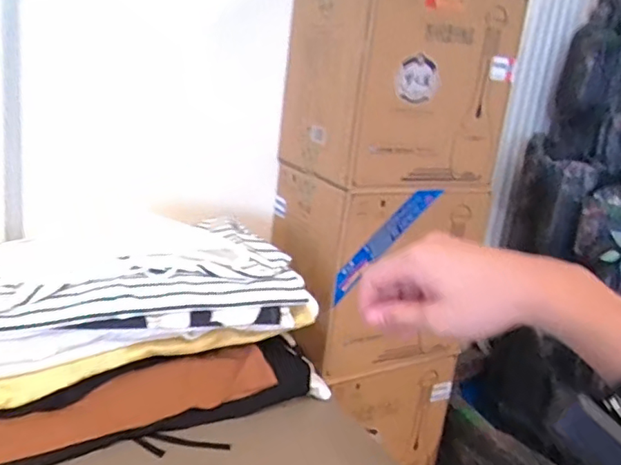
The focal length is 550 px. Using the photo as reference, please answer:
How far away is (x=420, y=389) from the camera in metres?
1.219

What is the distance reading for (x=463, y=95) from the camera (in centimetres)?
105.9

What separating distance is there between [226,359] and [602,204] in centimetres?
101.3

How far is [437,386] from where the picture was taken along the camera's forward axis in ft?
4.163

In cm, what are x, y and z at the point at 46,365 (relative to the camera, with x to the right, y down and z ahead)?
(-31.6, 15.9, 66.4)

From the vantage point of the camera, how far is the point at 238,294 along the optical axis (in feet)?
2.530

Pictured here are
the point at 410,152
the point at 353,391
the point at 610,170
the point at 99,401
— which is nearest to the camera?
the point at 99,401

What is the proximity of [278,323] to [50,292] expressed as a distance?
0.303 meters

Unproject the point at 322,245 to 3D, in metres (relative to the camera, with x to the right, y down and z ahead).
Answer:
(0.022, 0.025, 1.044)

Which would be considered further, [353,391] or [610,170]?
[610,170]

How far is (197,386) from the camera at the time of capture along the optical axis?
750 mm

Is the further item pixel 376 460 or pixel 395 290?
pixel 376 460

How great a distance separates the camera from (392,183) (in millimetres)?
1021

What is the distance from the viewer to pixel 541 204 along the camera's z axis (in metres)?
1.394

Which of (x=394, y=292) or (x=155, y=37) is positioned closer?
(x=394, y=292)

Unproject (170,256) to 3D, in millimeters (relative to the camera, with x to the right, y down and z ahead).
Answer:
(-190, 33, 747)

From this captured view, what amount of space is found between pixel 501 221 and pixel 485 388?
1.583ft

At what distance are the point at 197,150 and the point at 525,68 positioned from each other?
3.309ft

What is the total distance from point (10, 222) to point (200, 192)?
48.5cm

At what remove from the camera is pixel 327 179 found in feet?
3.318

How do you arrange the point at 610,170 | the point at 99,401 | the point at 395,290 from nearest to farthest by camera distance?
the point at 395,290 → the point at 99,401 → the point at 610,170

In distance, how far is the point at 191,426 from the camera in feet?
2.359

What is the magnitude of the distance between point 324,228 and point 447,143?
0.292 metres
